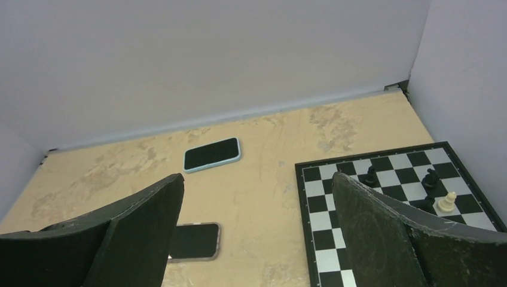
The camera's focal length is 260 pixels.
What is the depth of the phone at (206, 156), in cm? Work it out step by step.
Real size ≈ 15.1 cm
Edge pixels: (183, 162), (239, 148)
Size in the image = √((239 - 183)² + (162 - 148)²) = 58 px
Distance from the camera = focal length · real size / size in the image = 260 · 15.1 / 58 = 67.7 cm
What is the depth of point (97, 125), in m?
0.802
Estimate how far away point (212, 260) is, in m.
0.498
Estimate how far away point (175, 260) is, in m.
0.510
